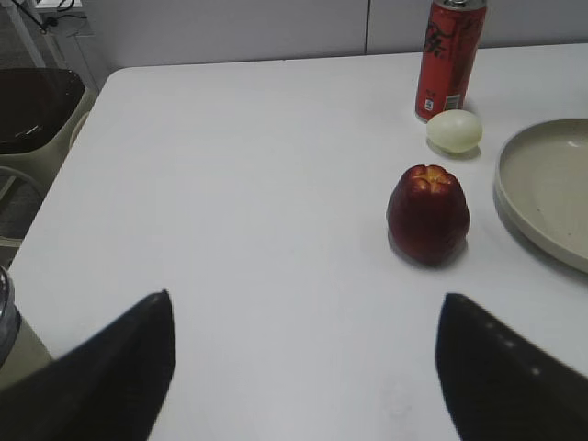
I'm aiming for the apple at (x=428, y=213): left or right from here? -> Right.
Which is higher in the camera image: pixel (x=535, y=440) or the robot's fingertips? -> The robot's fingertips.
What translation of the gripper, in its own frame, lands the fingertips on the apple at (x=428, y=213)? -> Right by 0.108 m, down by 0.069 m and forward by 0.250 m.
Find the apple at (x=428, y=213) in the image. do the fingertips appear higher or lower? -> Lower.
